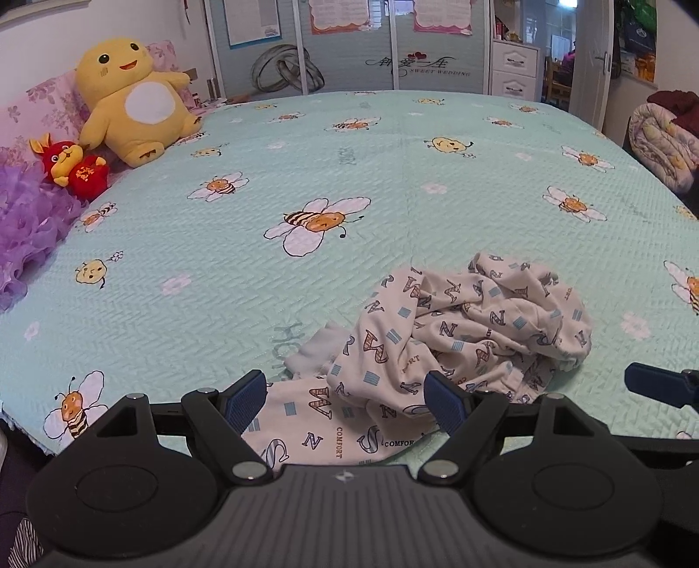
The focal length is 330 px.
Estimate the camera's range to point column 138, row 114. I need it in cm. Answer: 85.5 centimeters.
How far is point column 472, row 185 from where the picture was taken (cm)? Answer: 58.1 centimeters.
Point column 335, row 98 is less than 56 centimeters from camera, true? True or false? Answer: False.
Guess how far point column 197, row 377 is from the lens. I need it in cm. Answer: 33.2 centimeters.
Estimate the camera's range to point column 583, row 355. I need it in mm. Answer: 256 millimeters.
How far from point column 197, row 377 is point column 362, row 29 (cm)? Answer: 231.9 centimeters.
